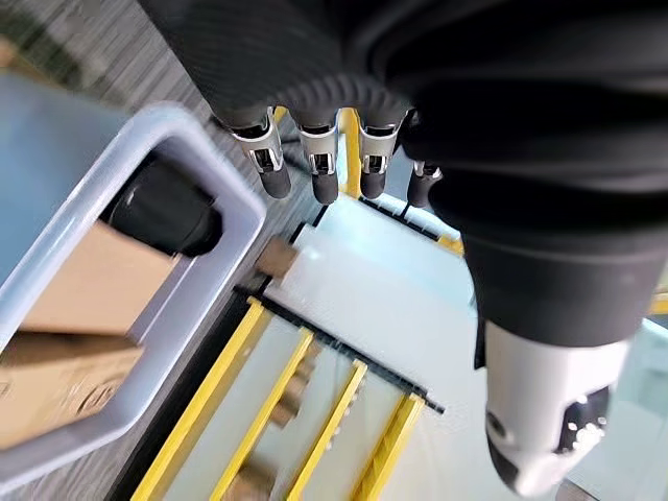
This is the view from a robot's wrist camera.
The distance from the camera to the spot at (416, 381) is 143 centimeters.
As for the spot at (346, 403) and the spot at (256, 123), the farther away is the spot at (346, 403).
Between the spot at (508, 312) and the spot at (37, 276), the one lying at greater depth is the spot at (37, 276).
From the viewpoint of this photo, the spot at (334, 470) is 130 centimeters away.
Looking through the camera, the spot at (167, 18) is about 6 centimeters away.
